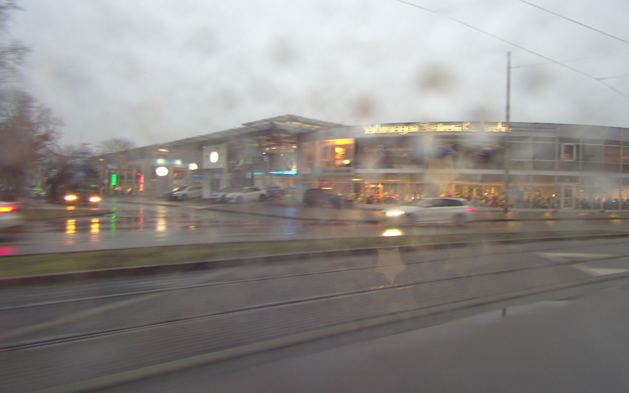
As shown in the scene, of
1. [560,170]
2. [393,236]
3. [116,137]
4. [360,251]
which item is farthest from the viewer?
[116,137]

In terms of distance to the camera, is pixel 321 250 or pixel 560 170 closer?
pixel 321 250

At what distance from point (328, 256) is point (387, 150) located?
25.8 meters

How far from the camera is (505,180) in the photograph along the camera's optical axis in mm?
29741

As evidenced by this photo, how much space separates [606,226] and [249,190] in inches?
1181

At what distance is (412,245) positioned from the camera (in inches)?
372

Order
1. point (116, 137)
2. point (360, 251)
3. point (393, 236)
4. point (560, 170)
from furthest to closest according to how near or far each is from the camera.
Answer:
1. point (116, 137)
2. point (560, 170)
3. point (393, 236)
4. point (360, 251)

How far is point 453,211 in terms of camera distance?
18.6m

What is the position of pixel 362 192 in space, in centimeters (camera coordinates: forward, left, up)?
(3518, -452, 35)

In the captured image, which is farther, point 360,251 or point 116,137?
point 116,137

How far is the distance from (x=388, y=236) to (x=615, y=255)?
5285 millimetres

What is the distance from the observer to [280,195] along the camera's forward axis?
39768 mm

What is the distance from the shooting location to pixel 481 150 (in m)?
31.0

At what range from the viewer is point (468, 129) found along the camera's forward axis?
1225 inches

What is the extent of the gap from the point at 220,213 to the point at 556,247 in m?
27.4

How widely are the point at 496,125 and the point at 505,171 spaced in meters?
3.93

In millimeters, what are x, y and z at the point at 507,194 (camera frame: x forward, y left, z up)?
(32122, -16815, 192)

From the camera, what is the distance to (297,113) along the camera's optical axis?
46.7 metres

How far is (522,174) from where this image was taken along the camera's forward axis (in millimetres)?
31979

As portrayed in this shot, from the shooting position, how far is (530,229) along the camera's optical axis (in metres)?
13.4

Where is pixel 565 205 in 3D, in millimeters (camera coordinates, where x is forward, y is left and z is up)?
(31145, -21287, -694)

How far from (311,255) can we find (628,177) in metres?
39.1

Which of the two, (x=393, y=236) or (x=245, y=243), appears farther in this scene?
(x=393, y=236)
